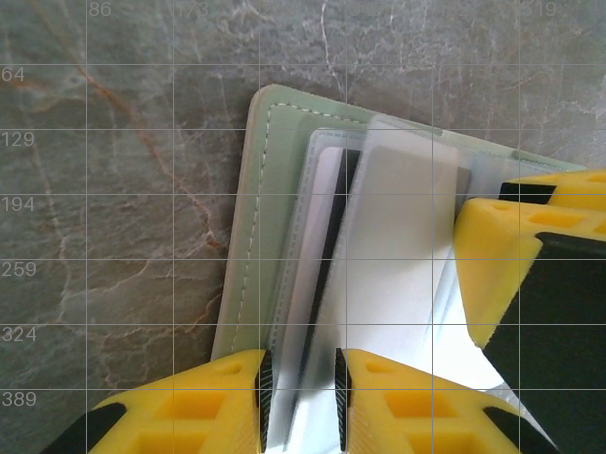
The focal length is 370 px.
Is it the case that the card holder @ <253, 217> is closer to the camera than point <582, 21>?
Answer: Yes.
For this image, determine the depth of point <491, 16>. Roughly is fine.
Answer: About 10 cm.
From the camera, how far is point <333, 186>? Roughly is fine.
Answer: About 8 cm.
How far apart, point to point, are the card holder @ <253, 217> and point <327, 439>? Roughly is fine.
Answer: About 8 cm.
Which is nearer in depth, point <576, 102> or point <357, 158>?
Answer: Point <357, 158>.
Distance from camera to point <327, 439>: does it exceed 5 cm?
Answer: Yes.
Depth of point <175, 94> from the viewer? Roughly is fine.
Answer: About 7 cm.
